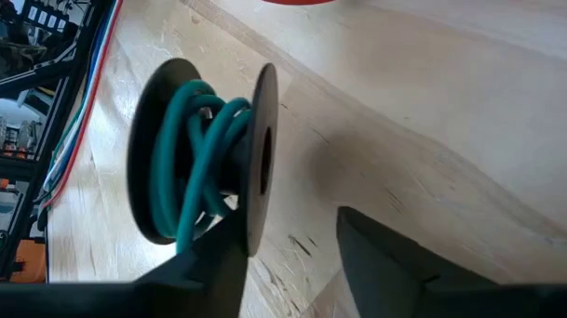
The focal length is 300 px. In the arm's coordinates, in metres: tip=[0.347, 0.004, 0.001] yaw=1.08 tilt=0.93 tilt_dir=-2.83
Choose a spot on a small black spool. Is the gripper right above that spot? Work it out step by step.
Small black spool: at (247, 167)
Spot straight below the gripper: (333, 218)
Error right in the picture: about 0.007 m (as if seen from straight overhead; perspective puts the point's pixel left of the landing spot)
Error up in the picture: about 0.013 m
Picture right, in the arm's axes = (cos(yaw), sin(yaw)) = (cos(1.08), sin(1.08)) = (0.471, 0.882)
Picture up, in the arm's axes = (-sin(yaw), cos(yaw)) = (-0.882, 0.471)
Move = error right * picture right + error up * picture up = 0.007 * (0.471, 0.882) + 0.013 * (-0.882, 0.471) = (-0.008, 0.012) m
New position = tip + move = (0.347, 0.004) + (-0.008, 0.012) = (0.339, 0.016) m
Length of the move = sqrt((-0.008)^2 + 0.012^2) = 0.014 m
Lined up (within 0.02 m)? 0.014 < 0.02, so yes
